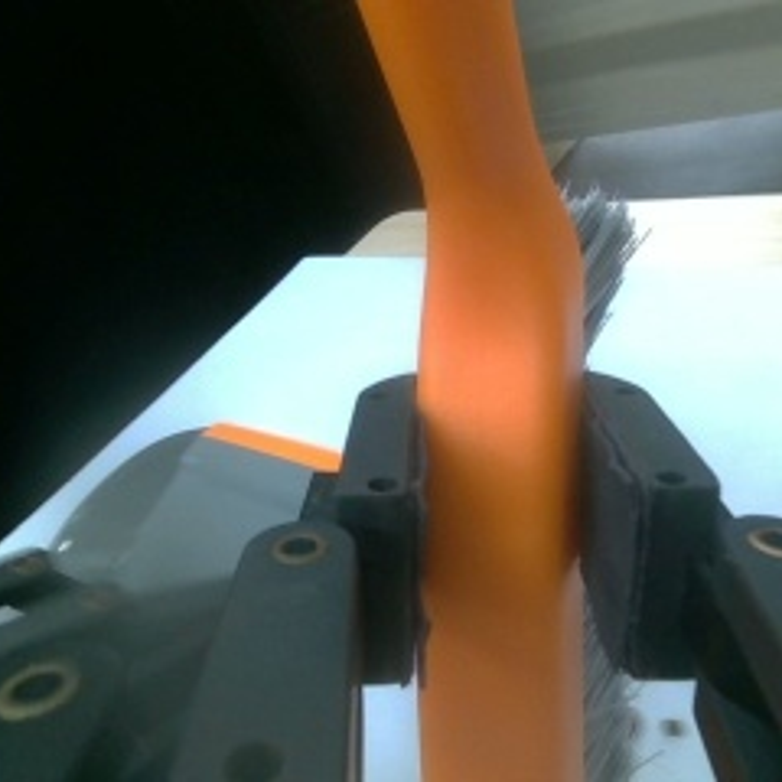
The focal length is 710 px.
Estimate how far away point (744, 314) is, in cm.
32.7
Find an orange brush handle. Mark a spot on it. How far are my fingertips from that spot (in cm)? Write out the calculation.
Where the fingertips would meet: pixel (488, 430), depth: about 11.2 cm
Orange brush handle: pixel (503, 288), depth: about 8.7 cm
Forward = object depth - fingertip depth = 8.7 - 11.2 = -2.5 cm
Right of the fingertips: about 0.0 cm
Down from the fingertips: about -1.9 cm
Total distance = sqrt(forward^2 + right^2 + down^2) = sqrt((-2.5)^2 + 0.0^2 + (-1.9)^2) = 3.1 cm
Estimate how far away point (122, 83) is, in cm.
86.7
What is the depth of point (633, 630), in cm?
7.7
